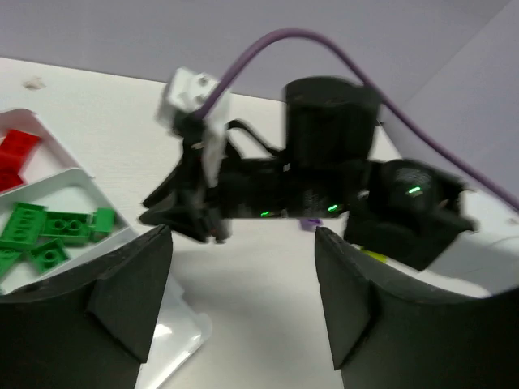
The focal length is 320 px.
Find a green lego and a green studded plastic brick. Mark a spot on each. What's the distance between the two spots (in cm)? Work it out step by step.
Green lego: at (70, 227), depth ≈ 37.1 cm
Green studded plastic brick: at (24, 226), depth ≈ 34.2 cm
Offset in the image plane ≈ 3.5 cm
Depth offset = 37.1 − 34.2 = 2.9 cm
Distance = √(offset in the image plane² + depth offset²) = √(3.5² + 2.9²) = 4.5 cm
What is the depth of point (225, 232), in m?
0.297
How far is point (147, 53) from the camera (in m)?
0.554
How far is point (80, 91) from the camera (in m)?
0.513
